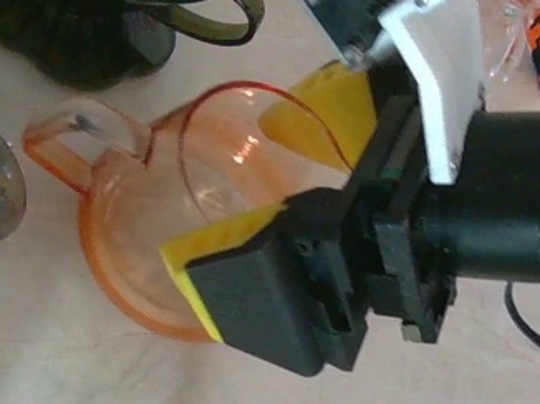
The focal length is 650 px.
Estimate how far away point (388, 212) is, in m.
0.181
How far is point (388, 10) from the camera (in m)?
0.165
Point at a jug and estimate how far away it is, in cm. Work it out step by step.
Location: (156, 181)
Edges: (89, 268), (242, 83)
Span in pixels = sqrt((242 - 89)^2 + (268 - 83)^2) = 240 px
True span: about 10.2 cm
Depth = focal length * true span / span in pixels = 650 * 10.2 / 240 = 27.6 cm
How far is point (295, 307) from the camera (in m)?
0.194
